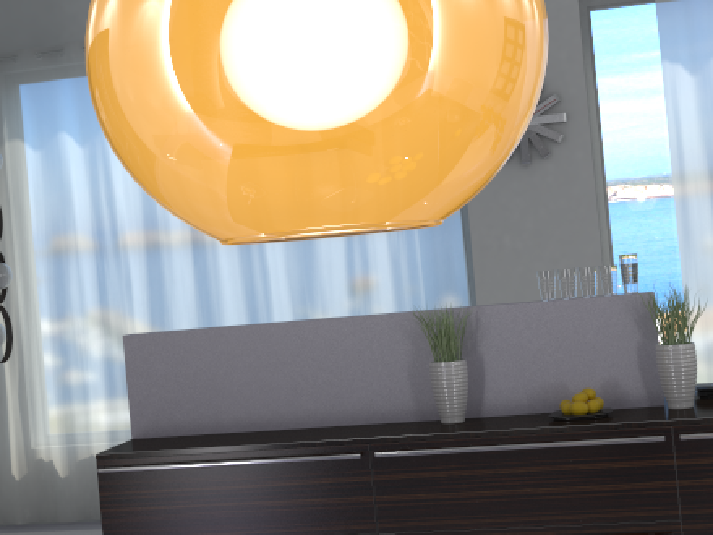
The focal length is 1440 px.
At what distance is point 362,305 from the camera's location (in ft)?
29.3

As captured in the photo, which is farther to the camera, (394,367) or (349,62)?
(394,367)

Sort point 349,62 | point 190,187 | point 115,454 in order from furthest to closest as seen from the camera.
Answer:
point 115,454 → point 190,187 → point 349,62

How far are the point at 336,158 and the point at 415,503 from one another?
15.0ft

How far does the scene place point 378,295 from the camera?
8.94m

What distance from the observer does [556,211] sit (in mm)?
8664

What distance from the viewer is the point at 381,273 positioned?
351 inches

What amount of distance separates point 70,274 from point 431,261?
235cm

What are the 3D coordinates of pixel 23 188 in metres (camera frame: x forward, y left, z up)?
(9.29, 2.19, 0.52)

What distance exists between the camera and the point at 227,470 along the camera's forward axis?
5.56 m

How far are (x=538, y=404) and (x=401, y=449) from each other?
70 centimetres

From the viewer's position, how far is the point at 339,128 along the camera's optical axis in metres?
0.97

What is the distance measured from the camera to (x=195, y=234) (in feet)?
29.7

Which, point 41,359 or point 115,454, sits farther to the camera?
point 41,359

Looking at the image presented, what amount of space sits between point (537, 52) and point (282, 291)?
26.1 ft

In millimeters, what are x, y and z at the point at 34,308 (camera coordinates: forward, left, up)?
(9283, 2108, -272)

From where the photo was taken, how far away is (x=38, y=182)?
921 centimetres

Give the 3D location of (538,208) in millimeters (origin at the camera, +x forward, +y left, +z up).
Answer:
(8676, -1076, 352)

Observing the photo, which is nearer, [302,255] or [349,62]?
[349,62]

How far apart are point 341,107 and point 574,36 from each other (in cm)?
787

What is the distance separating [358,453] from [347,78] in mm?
4592

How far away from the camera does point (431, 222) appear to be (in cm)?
109

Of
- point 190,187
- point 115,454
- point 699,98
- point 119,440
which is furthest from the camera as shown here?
point 119,440
